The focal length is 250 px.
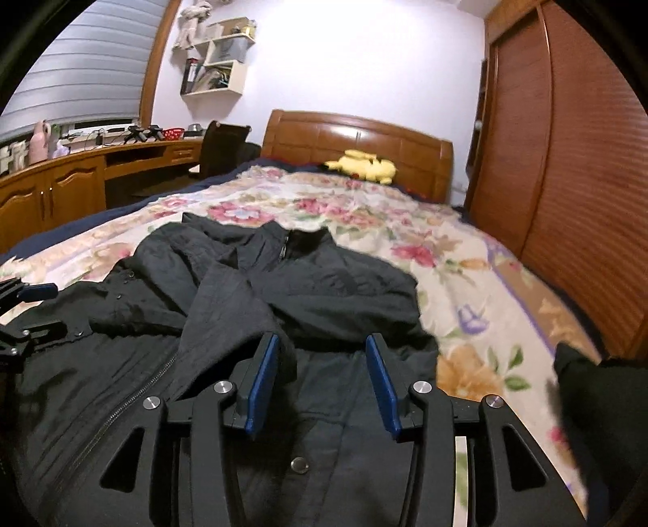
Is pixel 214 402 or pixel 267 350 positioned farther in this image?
pixel 267 350

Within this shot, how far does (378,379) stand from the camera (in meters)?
0.09

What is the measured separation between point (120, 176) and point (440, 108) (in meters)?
2.18

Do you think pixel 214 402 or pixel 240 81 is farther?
pixel 240 81

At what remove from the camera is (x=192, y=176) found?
146.5cm

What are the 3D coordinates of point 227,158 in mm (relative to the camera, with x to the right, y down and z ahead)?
(-574, -706, 1326)

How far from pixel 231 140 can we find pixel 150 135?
0.66 meters

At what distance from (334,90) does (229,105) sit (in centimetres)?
88.6

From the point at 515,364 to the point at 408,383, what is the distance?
0.37 m

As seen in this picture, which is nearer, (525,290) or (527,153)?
(525,290)

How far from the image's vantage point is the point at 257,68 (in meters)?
1.52

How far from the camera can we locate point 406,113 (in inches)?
60.61

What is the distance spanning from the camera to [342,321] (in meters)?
0.28

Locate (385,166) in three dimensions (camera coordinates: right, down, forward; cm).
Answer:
(39.3, -72.6, 152.1)

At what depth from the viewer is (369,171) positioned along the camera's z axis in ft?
4.94

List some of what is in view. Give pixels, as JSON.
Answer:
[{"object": "floral bed", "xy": [478, 276]}]

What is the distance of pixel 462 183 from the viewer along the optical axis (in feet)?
5.42

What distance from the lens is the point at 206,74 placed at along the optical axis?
1442 millimetres
